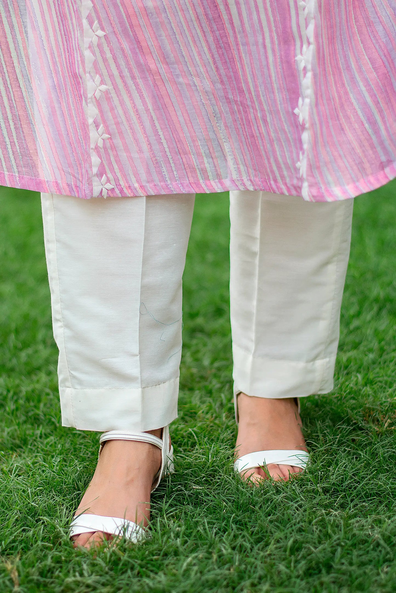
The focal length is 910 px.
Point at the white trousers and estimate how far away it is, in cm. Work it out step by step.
Location: (146, 300)
Endpoints: (53, 319), (343, 278)
Span in the image = sqrt((343 - 53)^2 + (319 - 278)^2) = 293 px
Physical span ≈ 39.4 cm
Distance from the camera = focal length * physical span / span in the image = 910 * 39.4 / 293 = 122.4 cm
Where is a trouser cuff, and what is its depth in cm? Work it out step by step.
Location: (120, 407)
Endpoints: (62, 410), (177, 404)
Span in the image = sqrt((177 - 62)^2 + (410 - 404)^2) = 115 px
Physical span ≈ 15.5 cm
Distance from the camera = focal length * physical span / span in the image = 910 * 15.5 / 115 = 122.7 cm
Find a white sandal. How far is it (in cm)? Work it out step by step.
Location: (117, 522)
Endpoints: (102, 530), (167, 425)
Span in the image = sqrt((167 - 102)^2 + (530 - 425)^2) = 123 px
Physical span ≈ 16.1 cm
Distance from the camera = focal length * physical span / span in the image = 910 * 16.1 / 123 = 119.1 cm
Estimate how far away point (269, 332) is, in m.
1.362
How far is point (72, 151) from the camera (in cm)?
114.5
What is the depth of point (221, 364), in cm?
177.5
